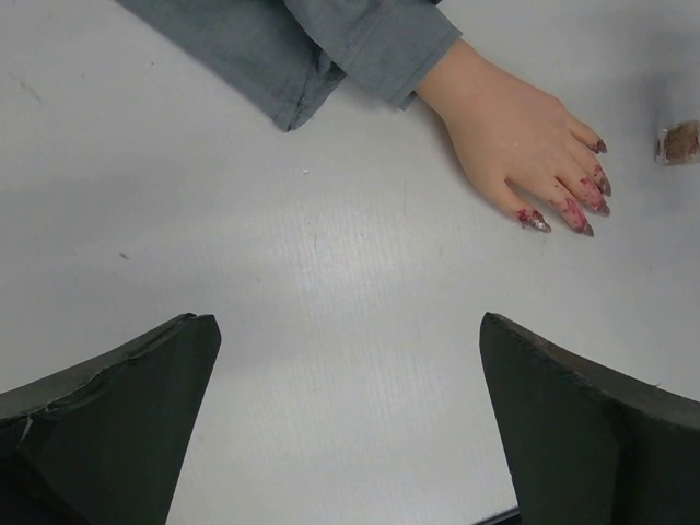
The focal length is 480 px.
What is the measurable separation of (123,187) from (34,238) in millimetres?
63

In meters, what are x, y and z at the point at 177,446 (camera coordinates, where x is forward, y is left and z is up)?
(0.128, 0.047, -0.050)

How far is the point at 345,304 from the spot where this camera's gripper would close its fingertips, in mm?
204

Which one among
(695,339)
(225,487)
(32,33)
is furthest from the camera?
(695,339)

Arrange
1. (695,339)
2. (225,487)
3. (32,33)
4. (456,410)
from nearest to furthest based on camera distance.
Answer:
(32,33)
(225,487)
(456,410)
(695,339)

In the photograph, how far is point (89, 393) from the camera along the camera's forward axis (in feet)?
0.276

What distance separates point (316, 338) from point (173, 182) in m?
0.148

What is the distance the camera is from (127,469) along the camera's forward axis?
0.320 ft

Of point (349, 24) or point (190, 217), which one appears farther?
point (190, 217)

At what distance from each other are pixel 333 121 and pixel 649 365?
1.186ft

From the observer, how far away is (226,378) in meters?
0.332

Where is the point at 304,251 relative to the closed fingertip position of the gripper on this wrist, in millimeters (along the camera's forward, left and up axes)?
(194, 30, 28)

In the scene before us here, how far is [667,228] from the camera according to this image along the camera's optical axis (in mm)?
435

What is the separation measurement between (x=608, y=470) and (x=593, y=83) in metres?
0.414

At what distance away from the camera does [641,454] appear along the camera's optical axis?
0.228 ft

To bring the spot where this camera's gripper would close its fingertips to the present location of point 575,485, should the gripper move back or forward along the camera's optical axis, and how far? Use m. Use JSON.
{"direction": "back", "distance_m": 0.061}

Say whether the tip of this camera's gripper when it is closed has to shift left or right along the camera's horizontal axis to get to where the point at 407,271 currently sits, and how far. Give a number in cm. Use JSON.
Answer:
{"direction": "right", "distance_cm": 4.7}

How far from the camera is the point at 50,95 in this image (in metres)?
0.296

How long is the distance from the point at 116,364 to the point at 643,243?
0.457m

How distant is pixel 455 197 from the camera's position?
0.374 meters

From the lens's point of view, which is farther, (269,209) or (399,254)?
(399,254)

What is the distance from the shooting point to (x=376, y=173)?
35.6cm

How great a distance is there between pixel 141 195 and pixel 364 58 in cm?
17.1

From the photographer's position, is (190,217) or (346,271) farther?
(346,271)

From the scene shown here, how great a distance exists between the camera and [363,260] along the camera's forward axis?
0.356 metres

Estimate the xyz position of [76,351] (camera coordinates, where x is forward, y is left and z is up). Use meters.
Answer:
(0.305, 0.179, -0.058)

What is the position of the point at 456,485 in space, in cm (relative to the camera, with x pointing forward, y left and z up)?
(38.5, -8.7, -18.2)
